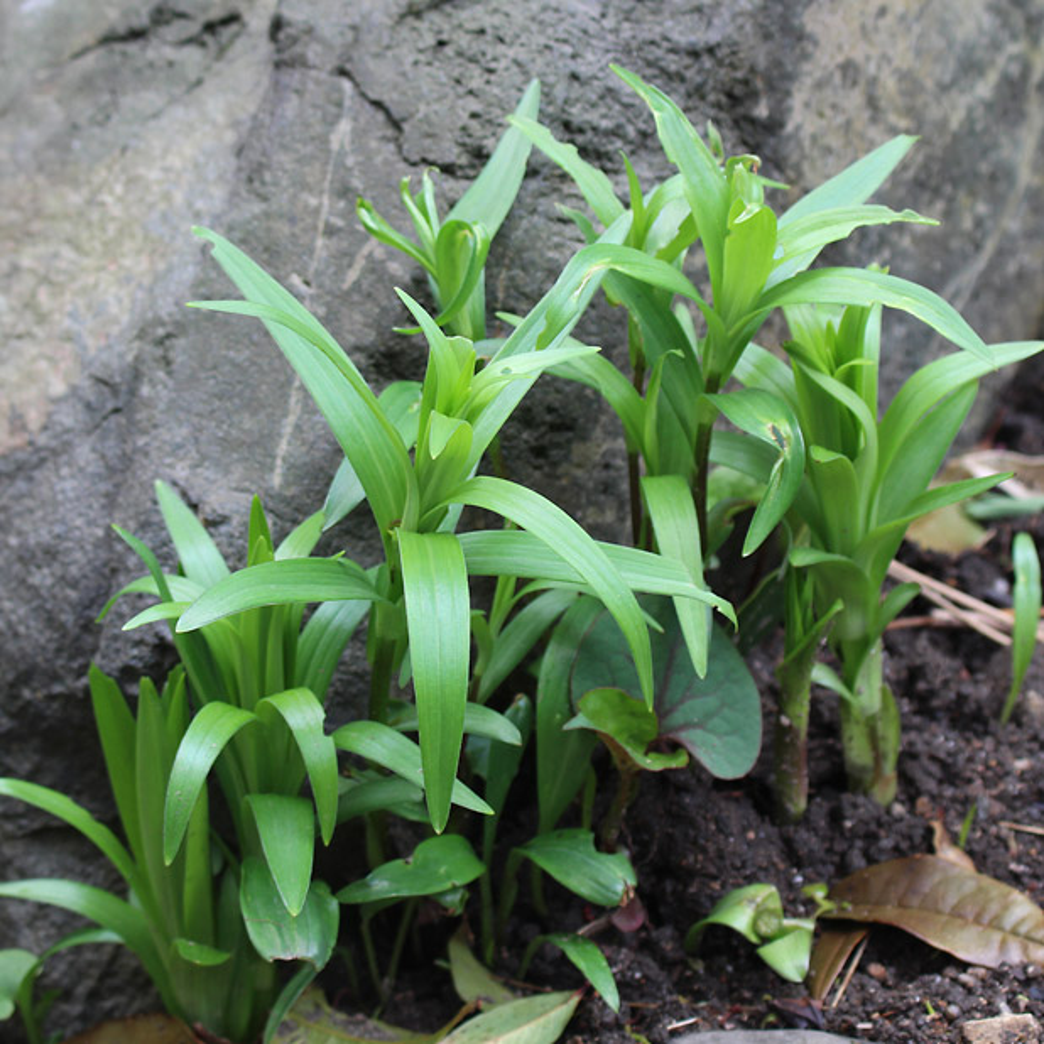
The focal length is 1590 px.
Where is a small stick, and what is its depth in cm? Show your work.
Position in the image: (850, 972)
Edges: (833, 1007), (867, 935)
Apparent span = sqrt((867 - 833)^2 + (1007 - 935)^2) = 80 px
Physical span ≈ 2.8 cm
Depth = focal length * physical span / apparent span = 1590 * 2.8 / 80 = 55.6 cm
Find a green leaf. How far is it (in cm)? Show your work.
Position in the image: (325, 380)
Edges: (200, 228), (406, 502)
Apparent span = sqrt((406 - 200)^2 + (502 - 228)^2) = 343 px
Physical span ≈ 10.4 cm
Depth = focal length * physical span / apparent span = 1590 * 10.4 / 343 = 48.2 cm
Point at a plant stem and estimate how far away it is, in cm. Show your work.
Position in the image: (869, 723)
Edges: (862, 642), (879, 803)
Apparent span = sqrt((879 - 862)^2 + (803 - 642)^2) = 162 px
Physical span ≈ 6.0 cm
Depth = focal length * physical span / apparent span = 1590 * 6.0 / 162 = 58.9 cm
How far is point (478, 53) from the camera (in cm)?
62.4
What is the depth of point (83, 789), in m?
0.616
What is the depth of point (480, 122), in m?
0.619
